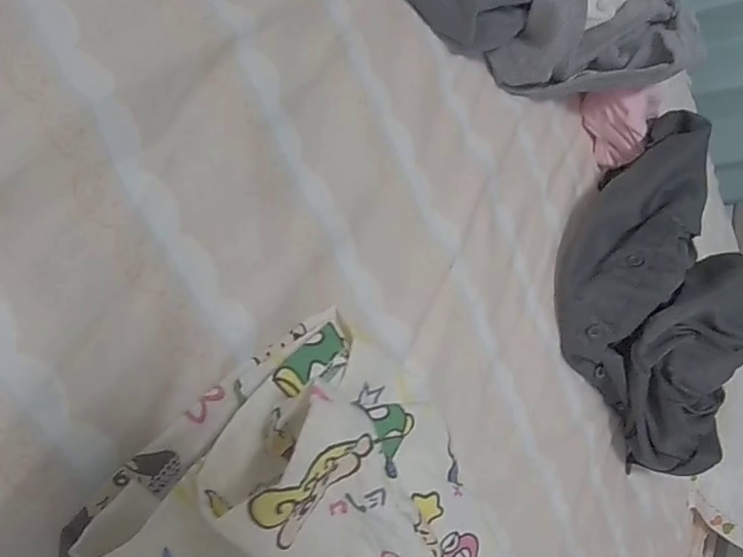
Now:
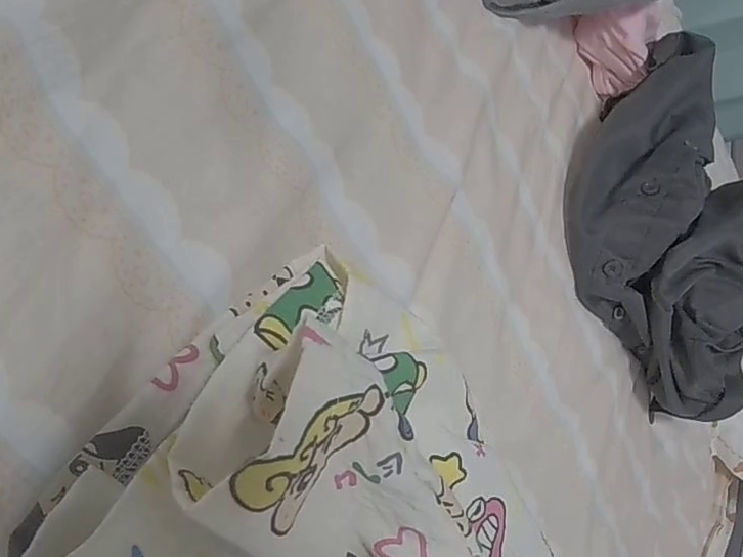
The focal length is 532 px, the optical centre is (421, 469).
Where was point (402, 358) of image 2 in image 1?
[393, 409]
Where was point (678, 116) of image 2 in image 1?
[668, 192]
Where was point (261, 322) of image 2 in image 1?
[278, 371]
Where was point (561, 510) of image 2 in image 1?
[531, 549]
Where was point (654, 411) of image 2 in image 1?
[630, 463]
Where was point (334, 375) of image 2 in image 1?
[335, 425]
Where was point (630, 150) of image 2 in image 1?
[620, 223]
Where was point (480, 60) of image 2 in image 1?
[487, 137]
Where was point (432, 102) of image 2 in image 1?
[440, 178]
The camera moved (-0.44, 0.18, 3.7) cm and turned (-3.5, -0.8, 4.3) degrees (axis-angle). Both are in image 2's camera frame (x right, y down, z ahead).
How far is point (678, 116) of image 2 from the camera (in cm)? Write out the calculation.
Same point in image 1: (668, 192)
Lens distortion: too large to triangulate
Estimated depth ~ 37.0 cm
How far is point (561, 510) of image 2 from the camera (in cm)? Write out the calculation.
Same point in image 1: (531, 549)
Lens distortion: small
Without the rotation = (531, 549) rotated by (3.5, 0.8, -4.3) degrees = (542, 508)
Parallax in x = 542 - 561 = -19 px
Pixels from centre = 542 - 421 = 121 px
Depth = (focal length * move right - pixels from centre * move ahead) / parallax = (532 * (-0.44) - 121 * 3.7) / (-19) = (-234.08 - 447.7) / (-19) = -681.78 / (-19) = 35.9 cm
